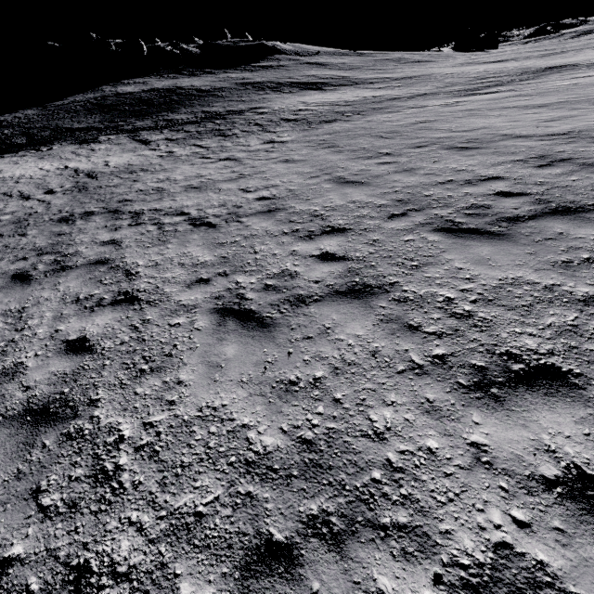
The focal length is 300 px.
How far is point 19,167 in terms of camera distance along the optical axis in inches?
727

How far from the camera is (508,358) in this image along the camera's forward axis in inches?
119

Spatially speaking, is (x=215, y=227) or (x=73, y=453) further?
(x=215, y=227)

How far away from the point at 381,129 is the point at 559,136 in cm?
714

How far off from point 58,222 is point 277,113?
18.6 m

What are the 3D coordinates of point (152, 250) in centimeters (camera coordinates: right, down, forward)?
(-327, -106, 673)

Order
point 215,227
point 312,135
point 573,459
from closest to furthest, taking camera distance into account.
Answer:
point 573,459 → point 215,227 → point 312,135

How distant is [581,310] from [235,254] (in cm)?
521

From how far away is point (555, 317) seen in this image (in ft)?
11.0

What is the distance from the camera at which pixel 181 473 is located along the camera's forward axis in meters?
2.63

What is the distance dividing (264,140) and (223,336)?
15.4 metres

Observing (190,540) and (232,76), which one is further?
(232,76)

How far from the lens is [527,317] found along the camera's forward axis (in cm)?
341

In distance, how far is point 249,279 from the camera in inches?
199

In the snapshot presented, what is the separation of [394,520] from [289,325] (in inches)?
92.7

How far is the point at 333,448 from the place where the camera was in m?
2.59

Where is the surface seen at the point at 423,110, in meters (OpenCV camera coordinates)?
(7.02, -10.31, 16.45)

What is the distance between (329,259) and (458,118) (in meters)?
12.7

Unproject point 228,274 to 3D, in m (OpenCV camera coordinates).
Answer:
(-1.22, -0.41, 5.31)

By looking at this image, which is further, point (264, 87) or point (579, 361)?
point (264, 87)

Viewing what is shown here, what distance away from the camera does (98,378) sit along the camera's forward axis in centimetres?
375

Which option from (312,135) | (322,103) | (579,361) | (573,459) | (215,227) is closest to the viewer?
(573,459)

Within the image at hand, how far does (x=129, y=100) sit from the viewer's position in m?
33.8
